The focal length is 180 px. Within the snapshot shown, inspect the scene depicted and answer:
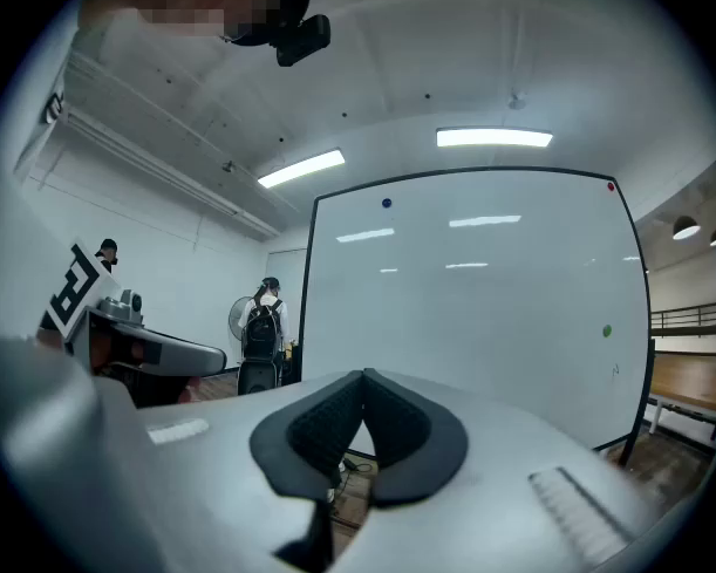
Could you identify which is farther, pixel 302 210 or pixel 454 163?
pixel 302 210

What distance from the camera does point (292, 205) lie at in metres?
2.929

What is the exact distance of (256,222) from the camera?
2.791m

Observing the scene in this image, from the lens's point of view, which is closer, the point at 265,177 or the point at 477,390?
the point at 477,390

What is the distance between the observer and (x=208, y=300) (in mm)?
2436

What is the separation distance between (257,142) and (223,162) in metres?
0.834

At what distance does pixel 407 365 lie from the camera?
44.2 centimetres

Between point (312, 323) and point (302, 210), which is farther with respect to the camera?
point (302, 210)

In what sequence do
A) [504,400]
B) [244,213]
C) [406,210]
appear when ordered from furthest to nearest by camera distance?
[244,213], [406,210], [504,400]

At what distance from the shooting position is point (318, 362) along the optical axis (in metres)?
0.547

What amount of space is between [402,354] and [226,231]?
3506 mm

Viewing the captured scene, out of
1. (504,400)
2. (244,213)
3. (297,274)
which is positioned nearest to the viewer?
(504,400)

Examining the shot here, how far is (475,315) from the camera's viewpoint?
397mm

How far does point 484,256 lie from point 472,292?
10.6 centimetres

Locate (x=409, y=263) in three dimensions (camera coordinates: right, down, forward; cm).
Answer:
(14.6, -6.6, 48.6)

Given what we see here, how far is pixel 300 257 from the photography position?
10.503 ft

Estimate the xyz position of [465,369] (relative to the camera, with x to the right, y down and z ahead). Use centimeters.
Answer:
(27.1, 21.4, 38.3)

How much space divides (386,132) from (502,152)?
1.734m

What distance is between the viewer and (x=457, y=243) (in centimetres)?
44.1

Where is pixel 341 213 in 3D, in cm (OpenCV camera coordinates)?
(-6.0, -26.2, 60.8)

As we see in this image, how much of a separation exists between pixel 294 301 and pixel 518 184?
10.521ft

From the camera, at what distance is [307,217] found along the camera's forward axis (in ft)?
10.743

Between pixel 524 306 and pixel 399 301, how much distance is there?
1.110 feet
